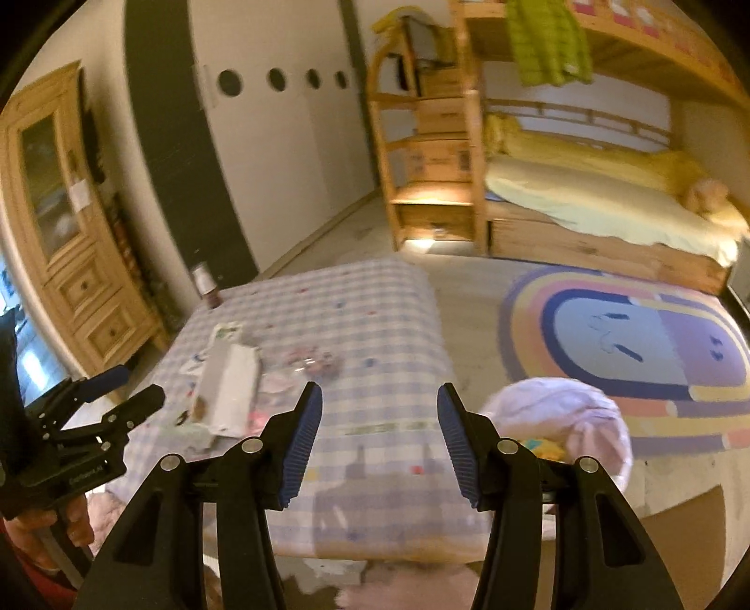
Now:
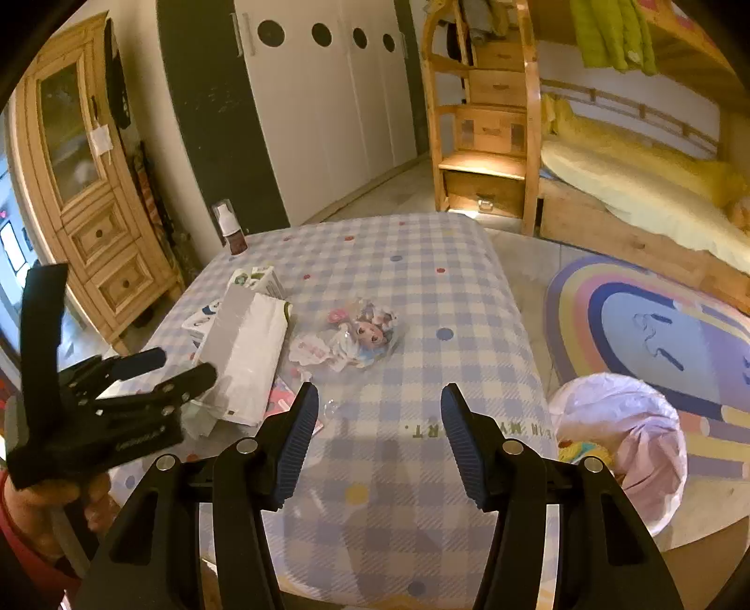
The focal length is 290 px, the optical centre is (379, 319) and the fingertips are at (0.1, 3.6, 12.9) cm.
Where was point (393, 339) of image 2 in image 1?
[332, 370]
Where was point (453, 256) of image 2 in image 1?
[383, 299]
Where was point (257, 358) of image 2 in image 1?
[239, 390]
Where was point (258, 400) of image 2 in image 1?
[242, 420]
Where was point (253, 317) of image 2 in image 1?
[233, 361]
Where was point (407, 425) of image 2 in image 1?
[342, 429]
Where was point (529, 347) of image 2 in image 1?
[447, 365]
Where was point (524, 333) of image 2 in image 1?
[441, 355]
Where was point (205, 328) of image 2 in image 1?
[198, 372]
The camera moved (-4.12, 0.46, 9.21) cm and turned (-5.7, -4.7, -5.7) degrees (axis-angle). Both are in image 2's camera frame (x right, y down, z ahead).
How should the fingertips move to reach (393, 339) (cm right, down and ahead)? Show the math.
In image 1: (332, 370)
Lens distortion: small
Without the rotation = (332, 370) rotated by (5.7, 4.7, 5.7) degrees = (353, 337)
Disparity in x = 353 - 393 = -40 px
Pixels from centre = 353 - 379 = -26 px
Depth = (focal length · move right - pixels from centre · move ahead) / disparity = (290 · (-4.12) - (-26) · 9.21) / (-40) = (-1194.8 - (-239.46)) / (-40) = -955.34 / (-40) = 23.9 cm
Right of the camera = (x - centre x) · depth / focal length = (393 - 379) · 23.9 / 290 = 1.2 cm
Down from the camera = (y - centre y) · depth / focal length = (339 - 319) · 23.9 / 290 = 1.6 cm
Offset = (right, down, depth) - fingertips = (1.2, 1.6, 23.9) - (0.1, 3.6, 12.9) = (1.1, -2.0, 11.0) cm
Would the fingertips close on that exact spot? no
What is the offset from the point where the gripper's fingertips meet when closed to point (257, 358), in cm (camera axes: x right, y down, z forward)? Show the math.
In image 1: (239, 390)
Lens distortion: too large to triangulate
Depth ≈ 22.5 cm
Right of the camera ≈ -10.1 cm
Down from the camera ≈ 3.3 cm
Offset = (right, down, depth) - fingertips = (-10.1, 3.3, 22.5) - (0.1, 3.6, 12.9) = (-10.2, -0.3, 9.6) cm
Would the fingertips close on that exact spot? no
